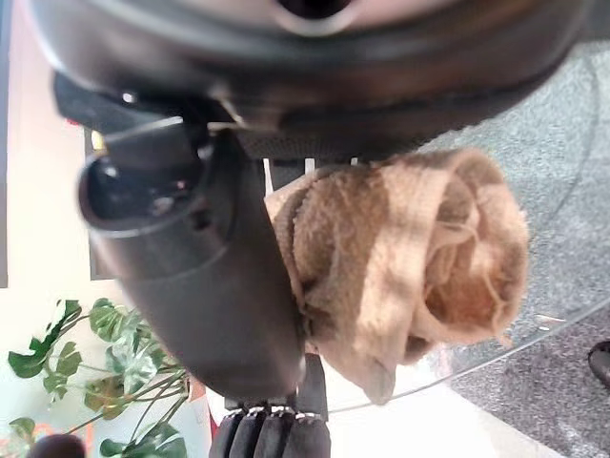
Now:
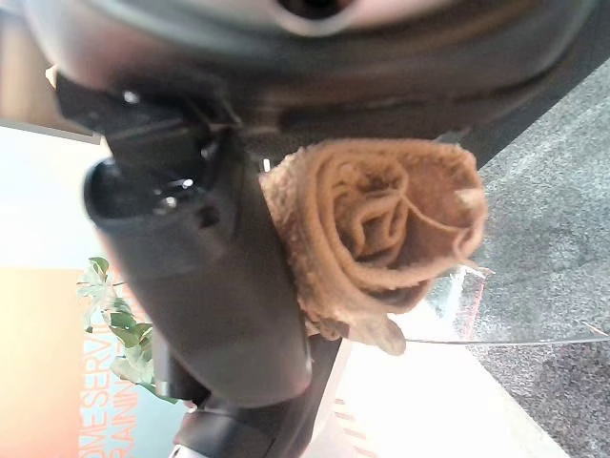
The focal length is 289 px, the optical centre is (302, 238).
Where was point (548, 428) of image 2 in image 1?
[538, 437]
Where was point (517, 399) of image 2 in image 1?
[500, 417]
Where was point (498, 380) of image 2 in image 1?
[476, 404]
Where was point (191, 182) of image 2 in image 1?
moved
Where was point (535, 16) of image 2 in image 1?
on the gripper
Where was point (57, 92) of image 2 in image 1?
on the gripper
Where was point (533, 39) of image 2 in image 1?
on the gripper
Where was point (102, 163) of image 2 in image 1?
on the gripper
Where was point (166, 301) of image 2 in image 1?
on the gripper
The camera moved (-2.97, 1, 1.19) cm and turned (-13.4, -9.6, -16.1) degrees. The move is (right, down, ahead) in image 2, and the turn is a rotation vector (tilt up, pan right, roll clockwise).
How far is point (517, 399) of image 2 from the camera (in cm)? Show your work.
In image 1: (500, 417)
Lens distortion: small
With the camera's turn undone = (500, 417) rotated by (13.4, 9.6, 16.1) degrees = (496, 400)
Shift in x = 496 - 517 = -21 px
Pixels from centre = 496 - 302 = 194 px
Depth = (focal length * move right - pixels from centre * move ahead) / shift = (289 * (-2.97) - 194 * 1.19) / (-21) = (-858.33 - 230.86) / (-21) = -1089.19 / (-21) = 51.9 cm
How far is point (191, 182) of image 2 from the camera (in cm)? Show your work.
In image 1: it moved, so can't triangulate
Depth by eye ≈ 5.4 cm
